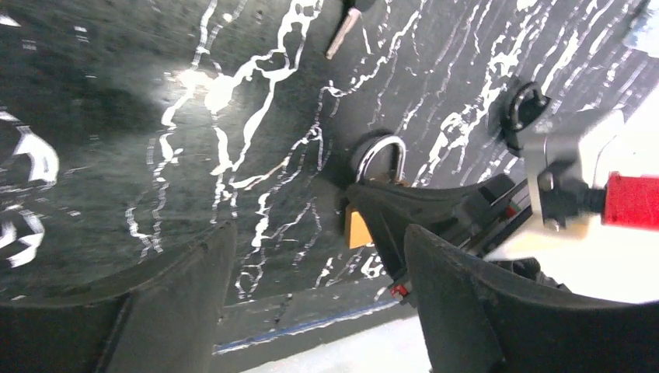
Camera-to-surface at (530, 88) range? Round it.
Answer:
33cm
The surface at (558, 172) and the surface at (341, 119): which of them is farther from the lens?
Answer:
the surface at (341, 119)
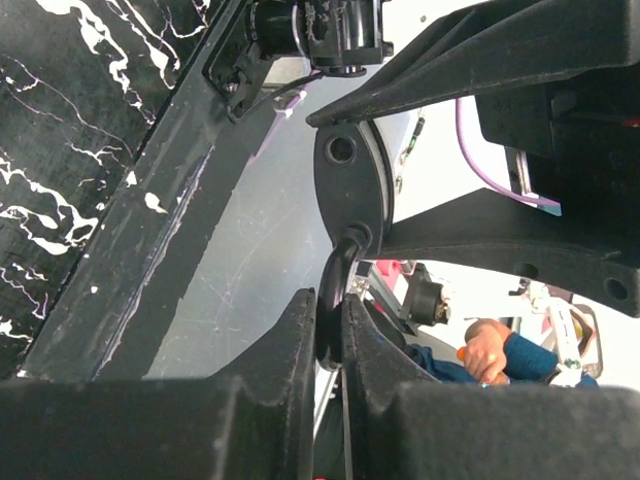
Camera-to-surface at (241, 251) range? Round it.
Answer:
53cm
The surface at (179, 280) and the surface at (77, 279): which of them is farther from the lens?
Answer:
the surface at (179, 280)
